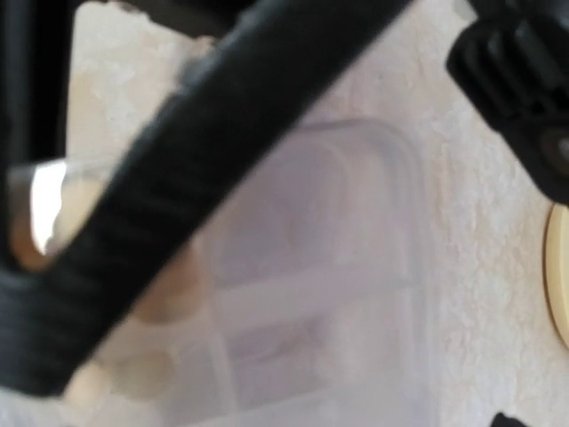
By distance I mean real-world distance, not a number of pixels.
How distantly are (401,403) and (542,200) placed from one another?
0.846 ft

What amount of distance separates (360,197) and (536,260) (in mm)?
219

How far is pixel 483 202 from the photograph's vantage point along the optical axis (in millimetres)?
351

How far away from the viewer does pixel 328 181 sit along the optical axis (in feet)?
0.888

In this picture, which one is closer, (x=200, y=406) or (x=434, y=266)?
(x=200, y=406)

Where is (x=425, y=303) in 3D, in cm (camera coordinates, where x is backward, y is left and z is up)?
(-30.0, -10.0, -6.1)

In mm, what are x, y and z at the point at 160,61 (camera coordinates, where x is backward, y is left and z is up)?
(-225, 62, 79)

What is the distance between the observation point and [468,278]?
1.075ft

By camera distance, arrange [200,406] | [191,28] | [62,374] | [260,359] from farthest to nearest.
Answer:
[260,359] → [200,406] → [191,28] → [62,374]

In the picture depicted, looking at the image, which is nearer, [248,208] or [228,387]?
[228,387]

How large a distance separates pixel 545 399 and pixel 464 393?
5.18 inches

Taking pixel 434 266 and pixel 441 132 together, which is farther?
pixel 441 132

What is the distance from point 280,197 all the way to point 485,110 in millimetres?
165

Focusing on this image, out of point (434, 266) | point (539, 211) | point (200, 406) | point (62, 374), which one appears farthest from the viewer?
point (539, 211)

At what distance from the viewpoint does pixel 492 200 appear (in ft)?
1.174

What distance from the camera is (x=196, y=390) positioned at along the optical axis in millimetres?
208

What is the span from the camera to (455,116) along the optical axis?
0.348 metres

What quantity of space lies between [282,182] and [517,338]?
258 millimetres

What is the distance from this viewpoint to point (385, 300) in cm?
28.1

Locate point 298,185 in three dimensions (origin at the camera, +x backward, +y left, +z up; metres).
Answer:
(-0.259, -0.010, 0.016)

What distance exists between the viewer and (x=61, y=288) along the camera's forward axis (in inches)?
1.69

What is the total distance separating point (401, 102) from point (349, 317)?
0.157 metres

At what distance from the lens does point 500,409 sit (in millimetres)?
332
